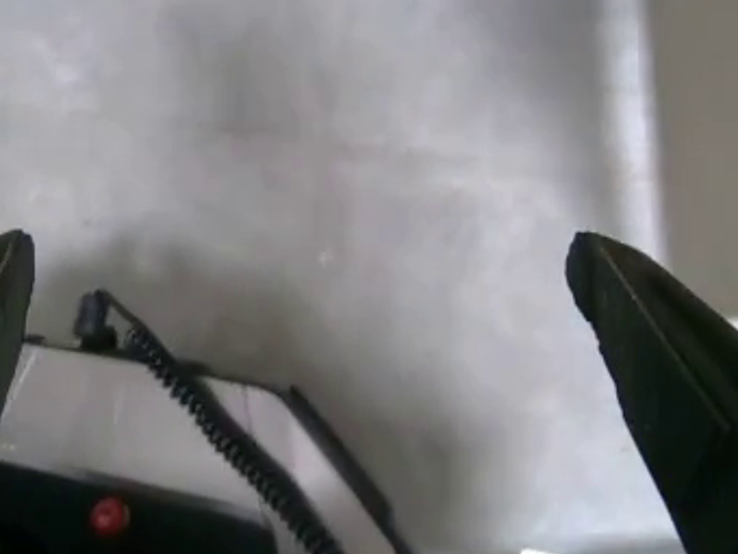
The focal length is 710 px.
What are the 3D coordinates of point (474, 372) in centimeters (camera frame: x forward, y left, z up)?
(72.8, -10.0, -9.5)

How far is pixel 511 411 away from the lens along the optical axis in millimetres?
721

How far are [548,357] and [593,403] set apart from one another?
0.189ft

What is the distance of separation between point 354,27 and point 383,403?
16.37 inches

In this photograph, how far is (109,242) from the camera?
0.790 m

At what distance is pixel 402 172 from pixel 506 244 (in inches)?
5.14

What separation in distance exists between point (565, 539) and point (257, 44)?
2.011 feet

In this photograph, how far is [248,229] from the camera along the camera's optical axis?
0.775 meters

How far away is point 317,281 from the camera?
757 millimetres

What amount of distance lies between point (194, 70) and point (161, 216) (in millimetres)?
179

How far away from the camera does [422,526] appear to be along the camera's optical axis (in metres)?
0.708

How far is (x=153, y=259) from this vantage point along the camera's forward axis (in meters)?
0.781

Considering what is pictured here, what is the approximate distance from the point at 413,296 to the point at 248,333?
17.8 centimetres

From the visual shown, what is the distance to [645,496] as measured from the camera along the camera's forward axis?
0.706 m

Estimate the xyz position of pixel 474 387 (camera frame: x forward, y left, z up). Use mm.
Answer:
(726, -100, -110)

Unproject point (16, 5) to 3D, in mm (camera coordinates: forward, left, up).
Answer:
(843, 451, 350)

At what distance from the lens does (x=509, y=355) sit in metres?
0.728

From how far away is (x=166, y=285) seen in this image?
30.46 inches
